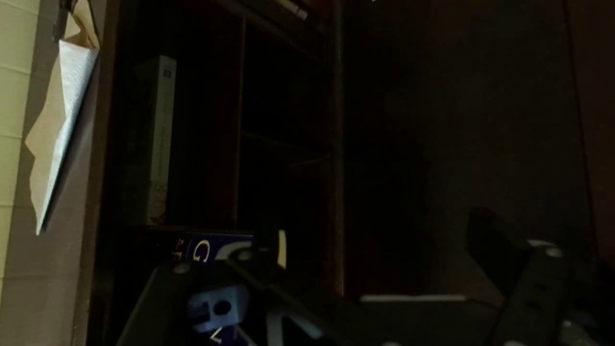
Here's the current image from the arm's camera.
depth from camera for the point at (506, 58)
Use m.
It's 0.307 metres away.

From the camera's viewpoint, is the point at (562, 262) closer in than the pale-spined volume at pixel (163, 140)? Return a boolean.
true

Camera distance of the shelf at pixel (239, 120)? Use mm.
About 338 millimetres.

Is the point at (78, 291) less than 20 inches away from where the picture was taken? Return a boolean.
true

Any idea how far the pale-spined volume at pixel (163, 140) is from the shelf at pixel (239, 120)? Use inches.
Somewhere around 5.0 inches.

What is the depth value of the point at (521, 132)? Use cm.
I'd say 29.3 centimetres.

